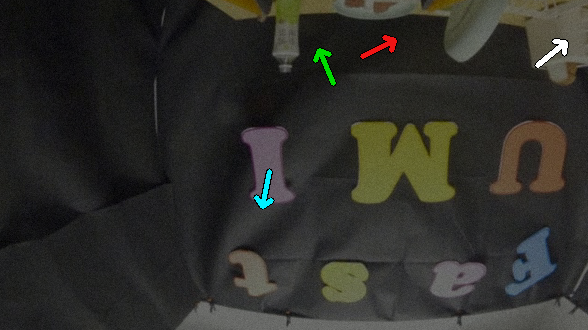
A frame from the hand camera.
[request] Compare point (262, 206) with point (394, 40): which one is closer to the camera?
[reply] point (394, 40)
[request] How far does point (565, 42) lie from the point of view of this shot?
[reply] around 0.397 metres
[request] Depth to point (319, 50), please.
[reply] around 0.873 metres
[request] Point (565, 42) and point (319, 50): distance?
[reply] around 0.721 metres
